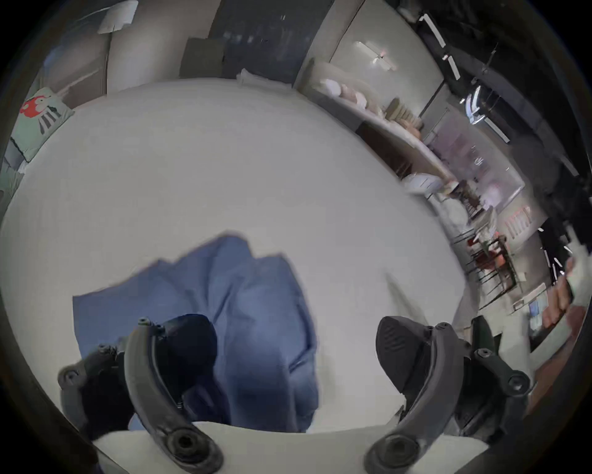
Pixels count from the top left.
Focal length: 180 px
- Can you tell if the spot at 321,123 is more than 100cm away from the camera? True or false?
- false
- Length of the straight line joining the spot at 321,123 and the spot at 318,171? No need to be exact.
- 39cm
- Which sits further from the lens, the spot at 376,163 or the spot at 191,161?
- the spot at 376,163
